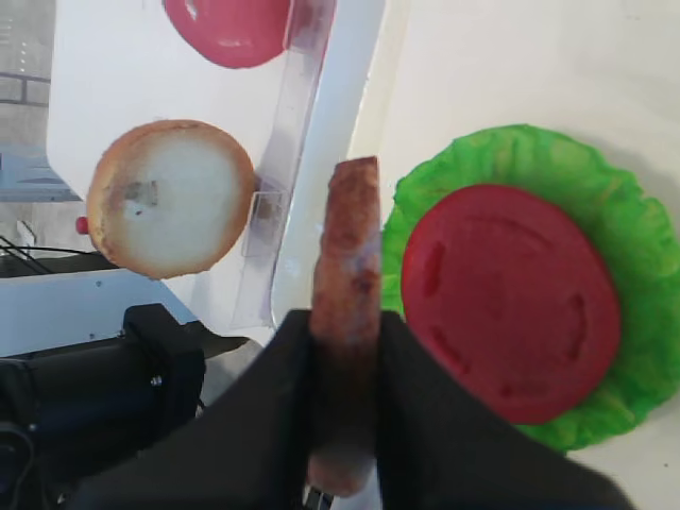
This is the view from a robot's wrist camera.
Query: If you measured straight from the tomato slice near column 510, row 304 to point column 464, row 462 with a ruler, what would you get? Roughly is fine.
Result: roughly 13cm
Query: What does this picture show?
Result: A black gripper holds a brown patty-like piece edge-on above white surfaces with burger ingredients, including a red slice on green lettuce and a bun piece.
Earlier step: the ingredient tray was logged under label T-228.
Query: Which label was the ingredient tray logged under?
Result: The ingredient tray was logged under label T-228.
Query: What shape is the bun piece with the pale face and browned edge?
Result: Roughly round
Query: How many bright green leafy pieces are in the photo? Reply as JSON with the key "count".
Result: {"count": 1}
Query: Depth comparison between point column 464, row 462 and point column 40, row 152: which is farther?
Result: Point column 40, row 152, it's more distant.
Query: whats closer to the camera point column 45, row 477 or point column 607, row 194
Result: Point column 607, row 194 is nearer the lens.
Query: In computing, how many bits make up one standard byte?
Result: A standard byte is made up of eight bits.
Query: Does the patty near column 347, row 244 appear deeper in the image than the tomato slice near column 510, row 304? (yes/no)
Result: No.
